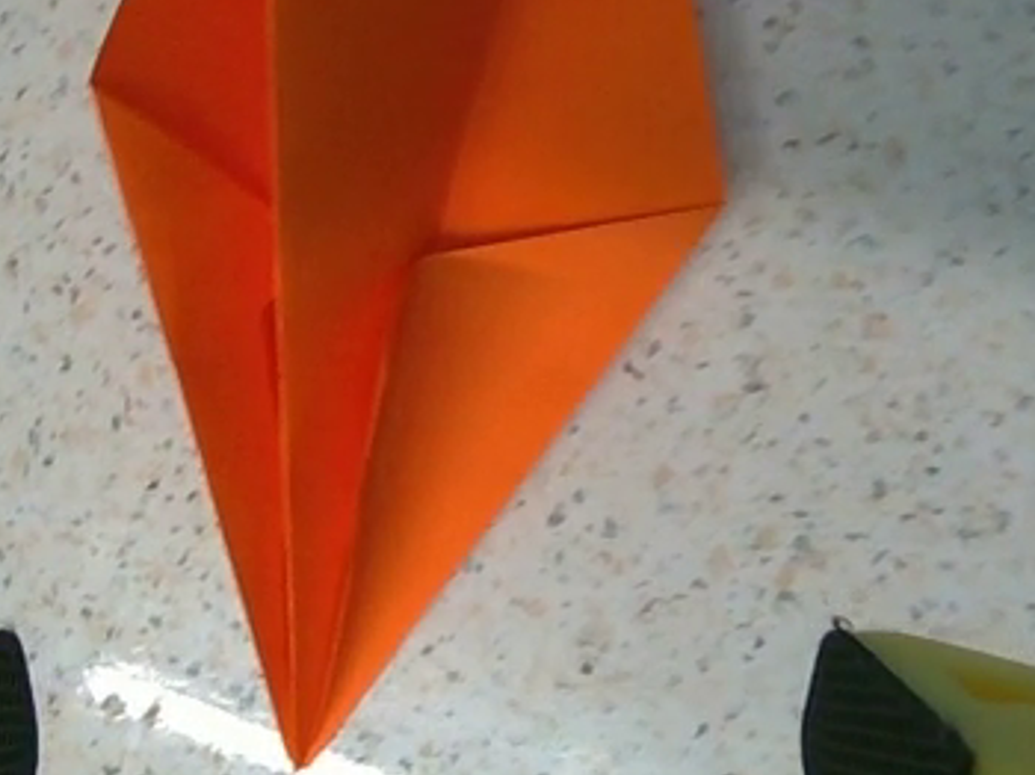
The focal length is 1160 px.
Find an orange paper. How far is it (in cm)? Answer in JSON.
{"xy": [406, 113], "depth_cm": 19.7}
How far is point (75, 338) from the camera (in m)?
0.246
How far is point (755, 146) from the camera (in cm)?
20.3
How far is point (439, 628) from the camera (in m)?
0.218
